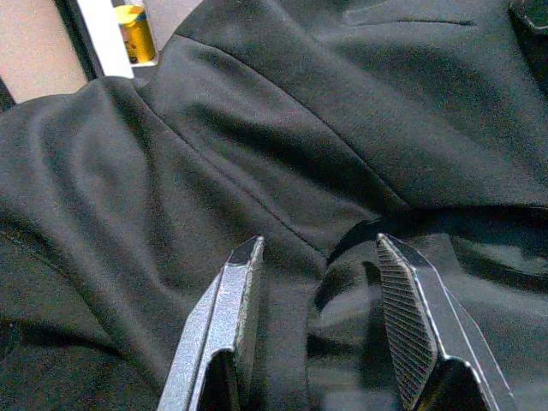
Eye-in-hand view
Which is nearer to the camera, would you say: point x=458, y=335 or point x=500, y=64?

Point x=458, y=335

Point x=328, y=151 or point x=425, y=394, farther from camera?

Point x=328, y=151

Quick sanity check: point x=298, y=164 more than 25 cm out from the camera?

No

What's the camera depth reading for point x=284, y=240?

11.9 cm

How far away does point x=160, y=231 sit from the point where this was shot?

11.7 cm

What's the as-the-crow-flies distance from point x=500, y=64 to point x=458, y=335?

11.6 cm

